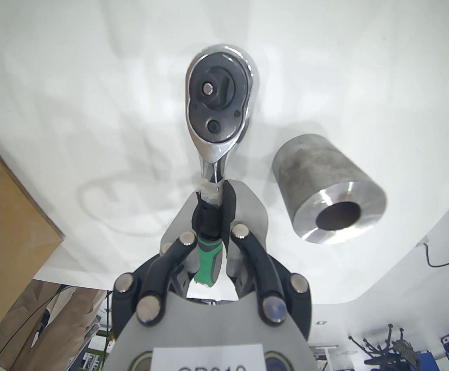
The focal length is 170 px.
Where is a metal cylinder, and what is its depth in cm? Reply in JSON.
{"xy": [332, 201], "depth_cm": 6.6}
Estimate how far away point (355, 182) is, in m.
0.061
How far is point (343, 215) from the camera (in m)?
0.074
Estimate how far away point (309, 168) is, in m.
0.076
